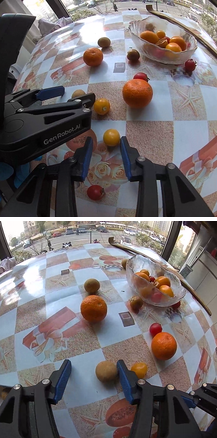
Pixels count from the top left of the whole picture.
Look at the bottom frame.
Does the brown fruit @ 106,371 measure wider than 4 cm across?
A) Yes B) No
B) No
What depth does the camera see the brown fruit @ 106,371 at?
A) 5.6 cm B) 3.0 cm C) 10.3 cm
C) 10.3 cm
